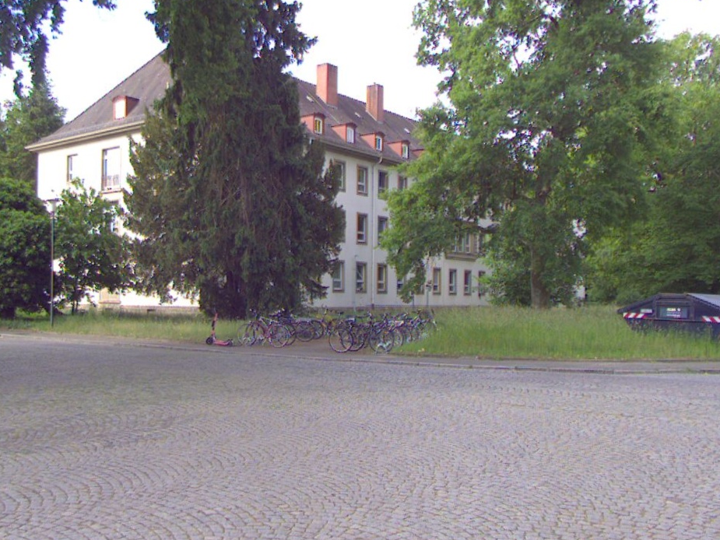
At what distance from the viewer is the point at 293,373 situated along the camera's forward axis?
1389 centimetres

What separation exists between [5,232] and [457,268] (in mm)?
46649

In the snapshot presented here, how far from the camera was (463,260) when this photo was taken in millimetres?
73046

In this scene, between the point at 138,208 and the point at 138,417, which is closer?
the point at 138,417

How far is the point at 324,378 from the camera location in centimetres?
1310

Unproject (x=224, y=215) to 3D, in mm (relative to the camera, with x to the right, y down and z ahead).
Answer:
(-5428, -2086, 30191)

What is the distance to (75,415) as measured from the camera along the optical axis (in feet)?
29.4

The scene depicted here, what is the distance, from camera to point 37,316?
31.6m

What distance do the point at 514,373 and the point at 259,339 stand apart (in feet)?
37.0

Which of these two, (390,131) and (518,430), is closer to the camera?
(518,430)

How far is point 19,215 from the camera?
108 ft

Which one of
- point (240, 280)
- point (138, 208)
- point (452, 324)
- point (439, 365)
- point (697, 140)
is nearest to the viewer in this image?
point (439, 365)

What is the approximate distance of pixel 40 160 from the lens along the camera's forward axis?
52.6 meters

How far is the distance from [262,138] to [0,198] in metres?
12.9

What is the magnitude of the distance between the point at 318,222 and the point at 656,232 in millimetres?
26420

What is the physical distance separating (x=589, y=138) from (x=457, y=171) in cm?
656

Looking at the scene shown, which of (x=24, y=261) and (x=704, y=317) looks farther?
(x=24, y=261)

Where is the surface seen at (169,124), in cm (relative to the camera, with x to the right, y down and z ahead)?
(-801, -592, 3147)

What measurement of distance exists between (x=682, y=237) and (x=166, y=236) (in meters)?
36.8

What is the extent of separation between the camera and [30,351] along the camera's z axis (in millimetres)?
17797

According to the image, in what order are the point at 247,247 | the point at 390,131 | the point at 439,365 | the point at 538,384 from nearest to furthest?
the point at 538,384, the point at 439,365, the point at 247,247, the point at 390,131

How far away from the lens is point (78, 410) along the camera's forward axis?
368 inches

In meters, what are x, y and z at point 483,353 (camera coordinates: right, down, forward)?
(3.04, 2.04, 20.34)
